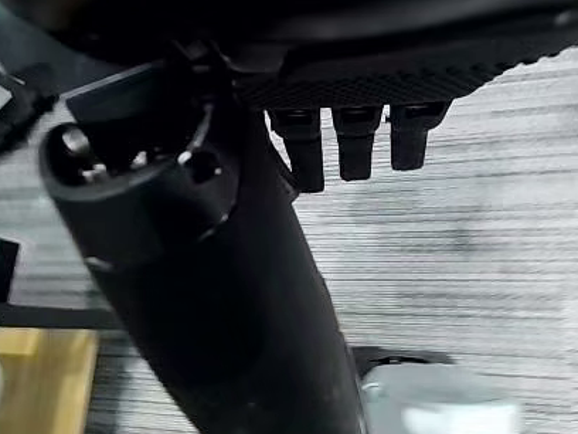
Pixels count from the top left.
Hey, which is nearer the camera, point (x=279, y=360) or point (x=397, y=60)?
point (x=397, y=60)
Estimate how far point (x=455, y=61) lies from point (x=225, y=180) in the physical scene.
0.039 m
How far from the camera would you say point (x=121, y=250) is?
0.065 m
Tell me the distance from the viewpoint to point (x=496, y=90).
0.606 m
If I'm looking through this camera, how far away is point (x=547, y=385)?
0.498 m
